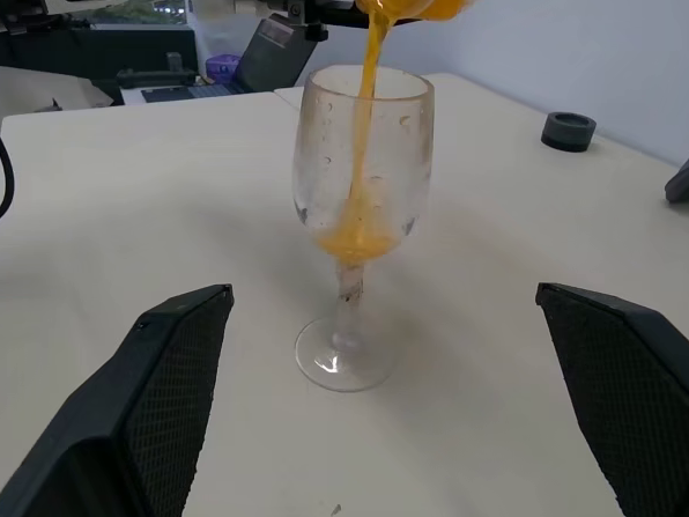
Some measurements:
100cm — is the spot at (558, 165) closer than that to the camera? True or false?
true

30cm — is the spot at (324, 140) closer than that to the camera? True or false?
true

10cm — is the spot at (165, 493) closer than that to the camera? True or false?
true

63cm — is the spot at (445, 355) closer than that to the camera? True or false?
true

